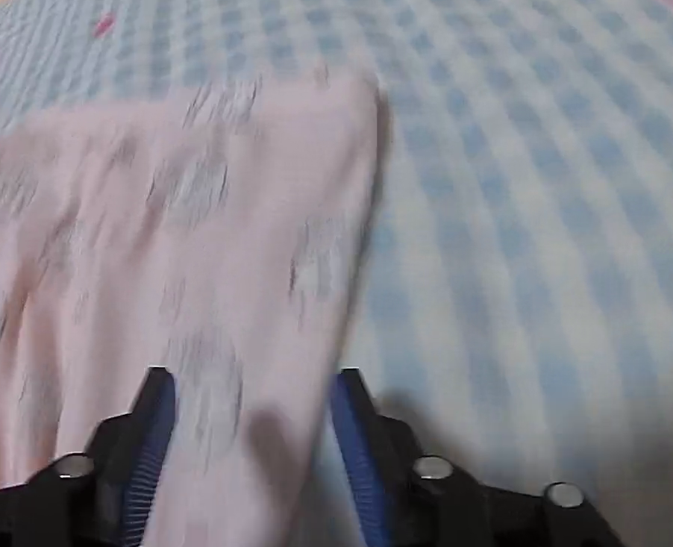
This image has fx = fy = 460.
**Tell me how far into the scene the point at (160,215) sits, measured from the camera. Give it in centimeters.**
It's about 17.5cm away.

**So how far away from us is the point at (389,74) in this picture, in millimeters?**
The camera is 183mm from the point at (389,74).

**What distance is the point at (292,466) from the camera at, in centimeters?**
Estimated at 12.5cm.

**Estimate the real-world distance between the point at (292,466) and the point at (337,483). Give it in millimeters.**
Somewhere around 14mm.

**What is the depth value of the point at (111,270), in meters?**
The point at (111,270) sits about 0.167m away.

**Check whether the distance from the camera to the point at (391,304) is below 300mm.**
yes

